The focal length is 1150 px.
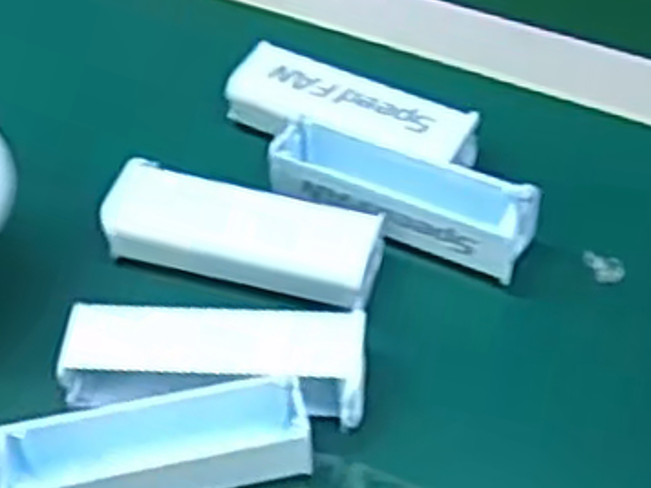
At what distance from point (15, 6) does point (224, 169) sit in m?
0.11

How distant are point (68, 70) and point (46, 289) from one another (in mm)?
85

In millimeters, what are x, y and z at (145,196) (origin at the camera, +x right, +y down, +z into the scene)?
(-68, -18, 439)

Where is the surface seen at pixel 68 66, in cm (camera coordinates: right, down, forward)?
(-9.9, -6.8, 44.6)

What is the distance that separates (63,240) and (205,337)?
84mm

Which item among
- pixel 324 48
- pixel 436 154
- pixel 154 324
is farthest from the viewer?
pixel 324 48

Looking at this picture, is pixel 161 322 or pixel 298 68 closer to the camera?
pixel 161 322

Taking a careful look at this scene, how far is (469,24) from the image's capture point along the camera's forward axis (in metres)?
0.49

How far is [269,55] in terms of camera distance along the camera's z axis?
485mm

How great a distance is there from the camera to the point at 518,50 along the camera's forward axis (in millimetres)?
483

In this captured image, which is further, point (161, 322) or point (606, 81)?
point (606, 81)

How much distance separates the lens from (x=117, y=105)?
46.3 centimetres

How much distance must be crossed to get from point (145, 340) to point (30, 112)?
0.347 ft

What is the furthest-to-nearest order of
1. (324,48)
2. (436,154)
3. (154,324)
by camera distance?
1. (324,48)
2. (436,154)
3. (154,324)

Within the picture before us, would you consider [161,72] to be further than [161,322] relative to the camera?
Yes

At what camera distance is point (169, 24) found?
46.7cm

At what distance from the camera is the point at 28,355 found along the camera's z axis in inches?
17.25

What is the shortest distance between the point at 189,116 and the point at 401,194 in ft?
0.34

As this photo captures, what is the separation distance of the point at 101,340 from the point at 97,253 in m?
0.06

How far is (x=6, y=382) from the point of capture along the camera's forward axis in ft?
1.43

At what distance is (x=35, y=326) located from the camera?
0.44 metres

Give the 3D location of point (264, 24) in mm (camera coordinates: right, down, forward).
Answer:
(-26, -93, 487)

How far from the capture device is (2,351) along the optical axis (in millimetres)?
435
